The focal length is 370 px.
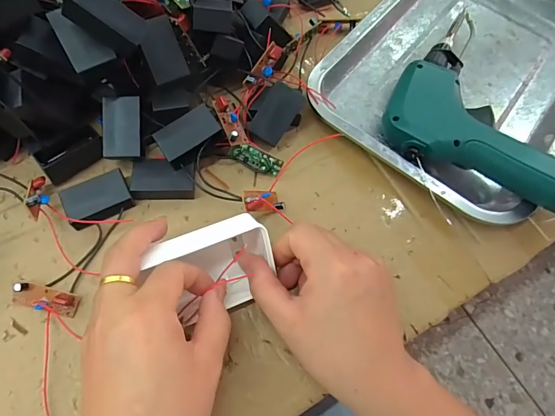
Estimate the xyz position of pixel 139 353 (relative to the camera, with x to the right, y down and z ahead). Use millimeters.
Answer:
(-65, 68, 174)

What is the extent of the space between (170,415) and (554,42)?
500 millimetres

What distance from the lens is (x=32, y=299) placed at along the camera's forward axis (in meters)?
0.251

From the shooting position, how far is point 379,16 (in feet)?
1.229

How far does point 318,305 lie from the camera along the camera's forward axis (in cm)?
22.0

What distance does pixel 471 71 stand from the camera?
0.381 metres

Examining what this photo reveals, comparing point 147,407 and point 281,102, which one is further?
point 281,102

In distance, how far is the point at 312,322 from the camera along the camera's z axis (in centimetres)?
22.1

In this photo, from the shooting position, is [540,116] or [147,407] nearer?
[147,407]

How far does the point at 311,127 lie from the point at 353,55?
0.089 metres

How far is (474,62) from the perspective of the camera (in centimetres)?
38.7

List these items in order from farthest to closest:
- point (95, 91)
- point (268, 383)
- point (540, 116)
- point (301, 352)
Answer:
point (540, 116) → point (95, 91) → point (268, 383) → point (301, 352)

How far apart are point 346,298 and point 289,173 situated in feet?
0.432

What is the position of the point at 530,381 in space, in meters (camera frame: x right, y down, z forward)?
(0.669, 0.459, 1.075)

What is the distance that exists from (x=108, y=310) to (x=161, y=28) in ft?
0.675

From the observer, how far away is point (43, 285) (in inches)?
10.05

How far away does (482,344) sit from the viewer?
3.606 feet

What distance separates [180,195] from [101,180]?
0.060 metres

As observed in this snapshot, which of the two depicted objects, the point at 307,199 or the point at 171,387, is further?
the point at 307,199

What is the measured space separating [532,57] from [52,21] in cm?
44.5

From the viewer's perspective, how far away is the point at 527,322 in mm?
1136

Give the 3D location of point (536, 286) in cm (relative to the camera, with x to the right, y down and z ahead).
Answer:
(76.9, 23.0, 119.2)

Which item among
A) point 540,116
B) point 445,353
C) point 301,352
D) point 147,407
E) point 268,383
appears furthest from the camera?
point 445,353
